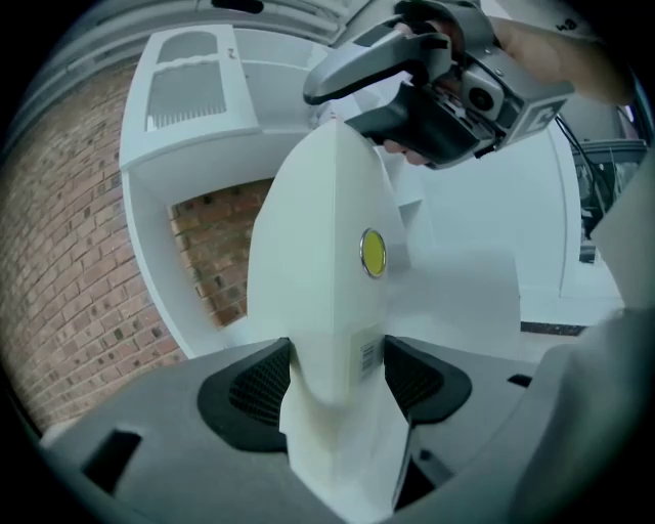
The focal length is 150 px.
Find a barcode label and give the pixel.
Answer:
(368, 357)

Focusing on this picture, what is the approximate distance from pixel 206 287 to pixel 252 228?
0.878 feet

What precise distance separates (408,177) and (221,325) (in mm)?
1036

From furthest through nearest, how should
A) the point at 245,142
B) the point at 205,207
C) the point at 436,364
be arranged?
the point at 205,207 > the point at 245,142 > the point at 436,364

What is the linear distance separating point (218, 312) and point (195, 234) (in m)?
0.284

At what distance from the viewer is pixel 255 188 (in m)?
0.535

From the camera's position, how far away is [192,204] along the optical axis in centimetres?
41.3

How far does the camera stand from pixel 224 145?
0.246 m

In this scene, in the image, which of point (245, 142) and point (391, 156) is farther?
point (391, 156)

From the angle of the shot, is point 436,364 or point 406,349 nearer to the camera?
point 436,364

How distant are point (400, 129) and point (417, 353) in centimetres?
16.7

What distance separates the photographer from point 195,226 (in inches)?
16.71

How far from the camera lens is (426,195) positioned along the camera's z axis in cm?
67.4

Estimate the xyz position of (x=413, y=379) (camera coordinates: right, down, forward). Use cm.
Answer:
(4.8, 6.9, 7.2)

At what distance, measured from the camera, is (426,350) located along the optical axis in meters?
0.078

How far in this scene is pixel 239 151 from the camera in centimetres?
29.3

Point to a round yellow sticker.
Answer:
[374, 253]

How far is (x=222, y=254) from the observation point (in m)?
0.479

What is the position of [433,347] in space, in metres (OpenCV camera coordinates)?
(0.063, 0.054, 0.080)
